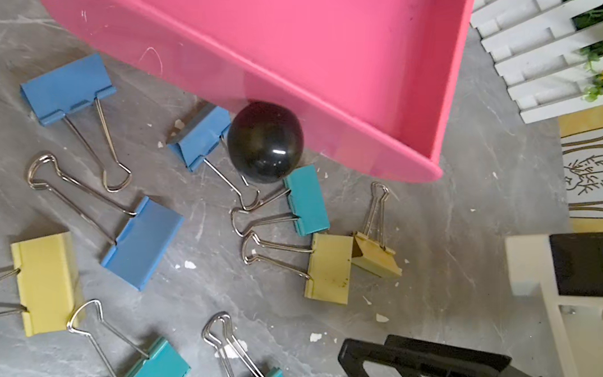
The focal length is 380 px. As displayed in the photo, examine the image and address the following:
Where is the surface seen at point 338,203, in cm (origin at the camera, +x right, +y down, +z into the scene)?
(3.0, 1.3, 35.6)

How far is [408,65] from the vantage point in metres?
0.210

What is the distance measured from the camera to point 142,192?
241 mm

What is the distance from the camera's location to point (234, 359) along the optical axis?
27.1 cm

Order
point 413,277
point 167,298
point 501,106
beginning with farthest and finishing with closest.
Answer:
point 501,106 → point 413,277 → point 167,298

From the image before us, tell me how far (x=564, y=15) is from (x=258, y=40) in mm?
456

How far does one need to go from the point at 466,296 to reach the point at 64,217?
0.414m

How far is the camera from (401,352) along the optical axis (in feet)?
0.791

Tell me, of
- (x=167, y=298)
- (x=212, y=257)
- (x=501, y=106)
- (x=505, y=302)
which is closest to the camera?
(x=167, y=298)

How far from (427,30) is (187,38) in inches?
5.67

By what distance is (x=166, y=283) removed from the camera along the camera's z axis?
0.804ft

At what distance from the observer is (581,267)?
0.746ft

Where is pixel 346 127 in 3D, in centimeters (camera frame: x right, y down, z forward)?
(1.5, -2.2, 15.2)

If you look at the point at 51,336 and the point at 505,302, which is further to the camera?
the point at 505,302

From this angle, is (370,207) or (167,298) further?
(370,207)

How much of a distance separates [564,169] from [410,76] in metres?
0.599

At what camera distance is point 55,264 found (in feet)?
0.610

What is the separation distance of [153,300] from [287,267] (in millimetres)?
112

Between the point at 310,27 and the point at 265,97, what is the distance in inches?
2.29

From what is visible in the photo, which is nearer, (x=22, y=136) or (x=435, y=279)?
(x=22, y=136)

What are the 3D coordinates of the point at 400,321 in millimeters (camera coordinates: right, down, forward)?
(89, 119, 387)

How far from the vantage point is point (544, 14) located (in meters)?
0.494

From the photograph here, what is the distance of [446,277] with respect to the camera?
43.9 cm
